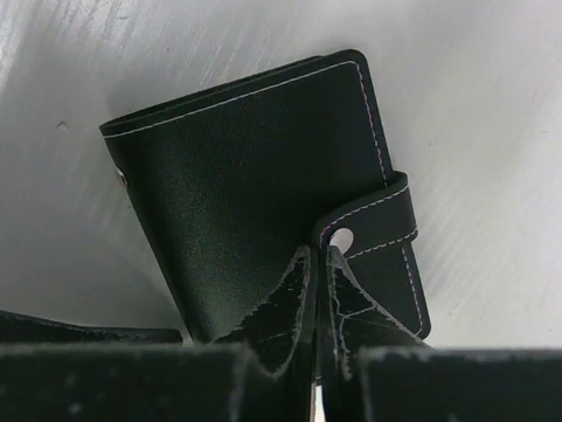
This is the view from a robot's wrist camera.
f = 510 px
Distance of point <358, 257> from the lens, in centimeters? 16.6 cm
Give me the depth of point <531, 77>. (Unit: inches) 6.4 in
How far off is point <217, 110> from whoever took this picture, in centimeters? 15.1 cm
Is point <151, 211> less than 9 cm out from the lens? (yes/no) No
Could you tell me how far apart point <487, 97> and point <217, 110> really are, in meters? 0.090 m
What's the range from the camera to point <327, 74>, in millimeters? 152 mm
